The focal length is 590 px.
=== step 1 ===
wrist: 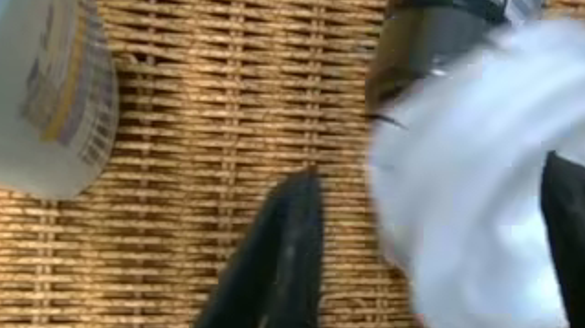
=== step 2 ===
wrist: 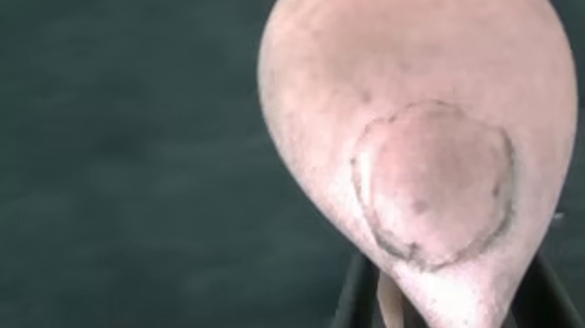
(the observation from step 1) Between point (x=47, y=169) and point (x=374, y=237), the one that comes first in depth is point (x=47, y=169).
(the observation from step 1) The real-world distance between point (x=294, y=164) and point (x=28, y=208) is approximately 3.4 inches.
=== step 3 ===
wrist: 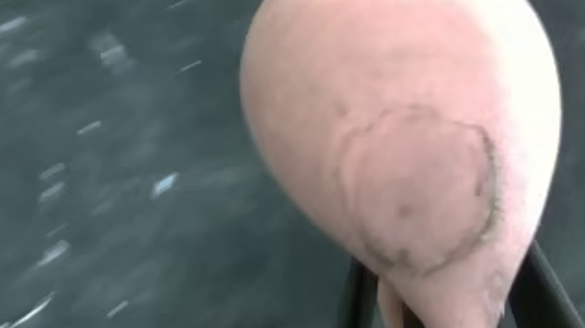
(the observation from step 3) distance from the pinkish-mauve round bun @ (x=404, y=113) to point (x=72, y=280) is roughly 5.4 inches
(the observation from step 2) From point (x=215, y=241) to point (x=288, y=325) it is 1.9 inches.
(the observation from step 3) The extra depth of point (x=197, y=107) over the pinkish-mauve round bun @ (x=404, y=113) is 4.4 inches.
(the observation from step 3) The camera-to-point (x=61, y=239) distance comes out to 6.9 inches.
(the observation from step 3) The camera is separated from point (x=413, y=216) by 2.8 inches.
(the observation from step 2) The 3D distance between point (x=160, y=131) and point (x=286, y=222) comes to 2.1 inches.
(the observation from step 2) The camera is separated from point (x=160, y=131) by 7.7 inches.
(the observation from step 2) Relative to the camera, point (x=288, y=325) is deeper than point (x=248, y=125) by 1.4 inches.
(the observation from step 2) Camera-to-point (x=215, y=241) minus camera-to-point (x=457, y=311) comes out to 5.4 inches.
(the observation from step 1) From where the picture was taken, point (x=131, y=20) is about 8.4 inches away.
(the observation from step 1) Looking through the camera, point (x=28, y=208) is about 8.0 inches away.
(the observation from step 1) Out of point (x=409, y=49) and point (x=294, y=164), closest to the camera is point (x=409, y=49).
